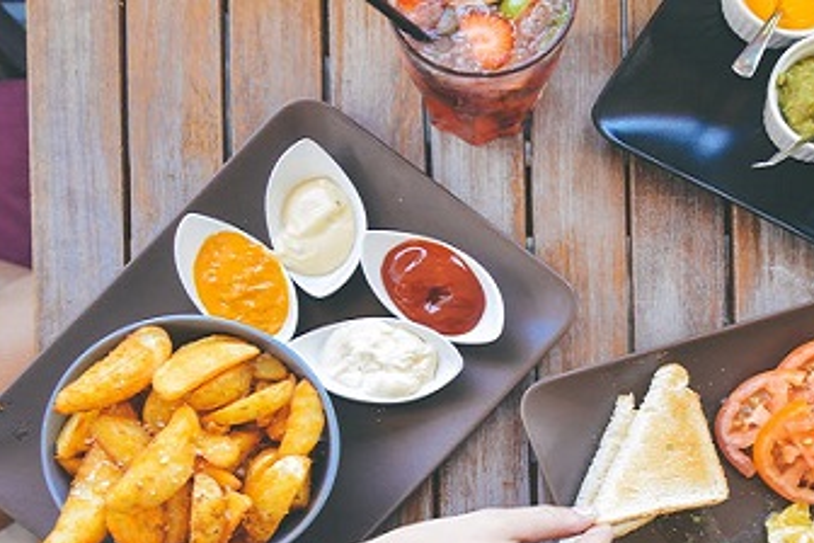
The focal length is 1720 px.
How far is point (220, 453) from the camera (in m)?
0.86
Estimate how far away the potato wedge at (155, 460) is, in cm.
83.0
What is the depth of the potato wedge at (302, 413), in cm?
86.1
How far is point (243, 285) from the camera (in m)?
0.91
